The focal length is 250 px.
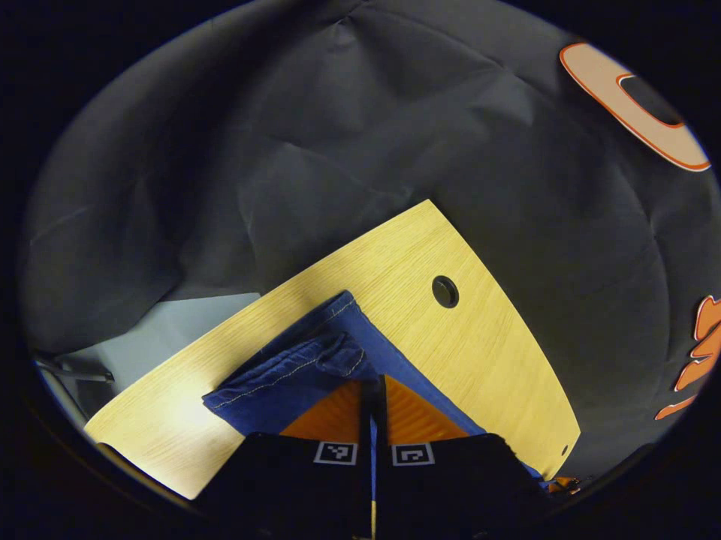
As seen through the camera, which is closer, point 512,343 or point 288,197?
point 512,343

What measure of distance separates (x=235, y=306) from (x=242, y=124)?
852mm

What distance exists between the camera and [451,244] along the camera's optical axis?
41.8 cm

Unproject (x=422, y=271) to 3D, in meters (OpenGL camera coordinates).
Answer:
(0.098, -0.003, -0.370)

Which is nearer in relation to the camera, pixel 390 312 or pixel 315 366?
pixel 315 366

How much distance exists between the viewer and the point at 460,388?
30.7 cm

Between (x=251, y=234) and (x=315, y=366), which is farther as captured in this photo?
(x=251, y=234)

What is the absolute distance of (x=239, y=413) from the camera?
168 millimetres

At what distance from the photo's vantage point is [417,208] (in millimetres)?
417

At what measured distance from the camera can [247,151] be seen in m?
0.409

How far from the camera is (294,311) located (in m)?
0.256

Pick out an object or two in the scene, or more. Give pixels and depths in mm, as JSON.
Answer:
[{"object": "jeans", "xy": [304, 371], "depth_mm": 221}, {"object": "table", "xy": [496, 352], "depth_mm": 373}]

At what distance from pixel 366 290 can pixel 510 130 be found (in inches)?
12.69

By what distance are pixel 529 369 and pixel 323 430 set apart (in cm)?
54.5

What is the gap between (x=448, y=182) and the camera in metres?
0.351

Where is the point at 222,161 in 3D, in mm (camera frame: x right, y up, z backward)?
(-301, 266, -408)

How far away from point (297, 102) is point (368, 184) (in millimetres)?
232

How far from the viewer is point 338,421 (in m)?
0.085
